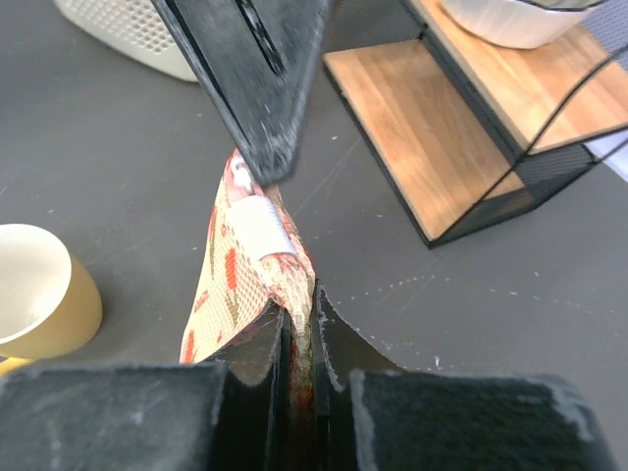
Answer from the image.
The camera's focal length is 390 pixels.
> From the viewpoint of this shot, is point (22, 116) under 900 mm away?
Yes
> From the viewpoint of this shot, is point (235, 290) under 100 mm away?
No
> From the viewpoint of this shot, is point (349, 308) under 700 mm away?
Yes
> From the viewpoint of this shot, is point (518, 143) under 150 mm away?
No
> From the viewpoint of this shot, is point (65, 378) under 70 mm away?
Yes
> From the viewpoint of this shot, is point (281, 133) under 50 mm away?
No
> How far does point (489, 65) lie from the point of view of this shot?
~303 mm
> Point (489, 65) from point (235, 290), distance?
~270 mm
